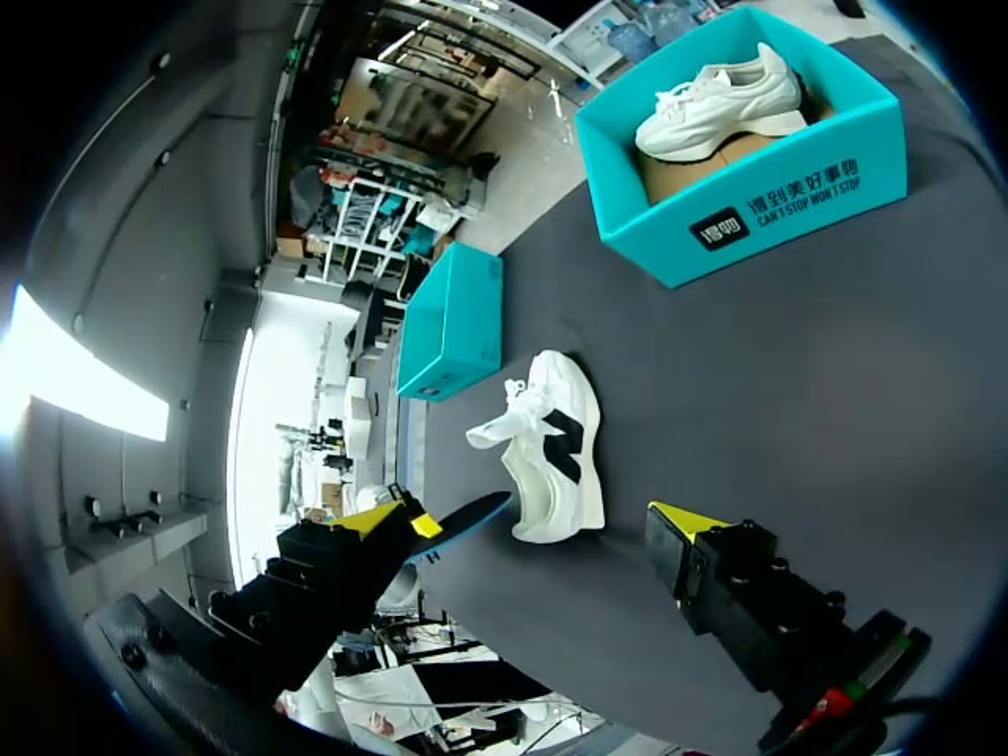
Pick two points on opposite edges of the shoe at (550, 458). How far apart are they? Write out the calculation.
Physical span ~ 23.9 cm
Opposite edges: (514, 381), (584, 528)
Apparent span = sqrt((584 - 514)**2 + (528 - 381)**2) = 163 px
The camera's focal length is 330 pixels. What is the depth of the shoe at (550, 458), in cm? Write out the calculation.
Depth = focal length * physical span / apparent span = 330 * 23.9 / 163 = 48.4 cm
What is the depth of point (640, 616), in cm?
34.3
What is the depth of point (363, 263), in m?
3.992
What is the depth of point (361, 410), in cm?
210.5
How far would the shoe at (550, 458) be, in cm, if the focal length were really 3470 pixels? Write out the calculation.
Depth = focal length * physical span / apparent span = 3470 * 23.9 / 163 = 508.8 cm
